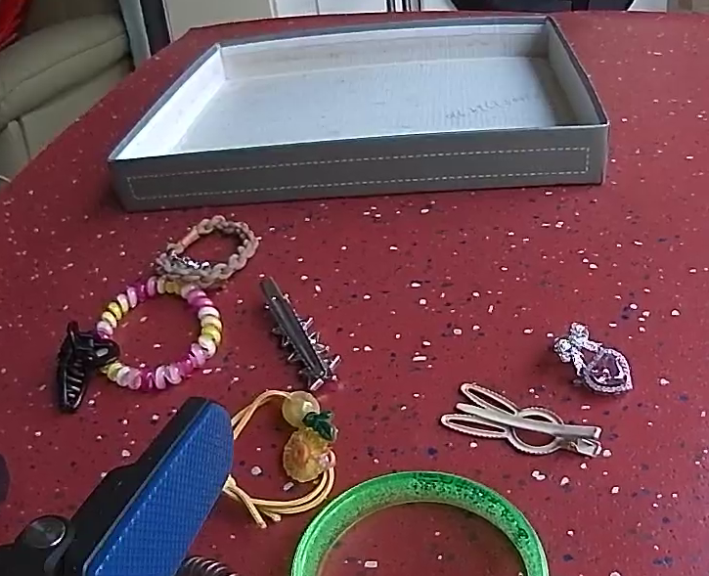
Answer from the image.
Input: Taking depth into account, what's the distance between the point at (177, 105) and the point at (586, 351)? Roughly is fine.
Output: ~35 cm.
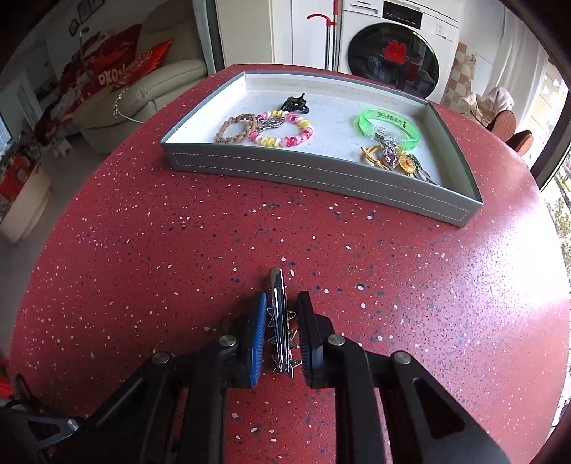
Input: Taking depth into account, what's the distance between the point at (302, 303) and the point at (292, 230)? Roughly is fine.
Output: ~7 cm.
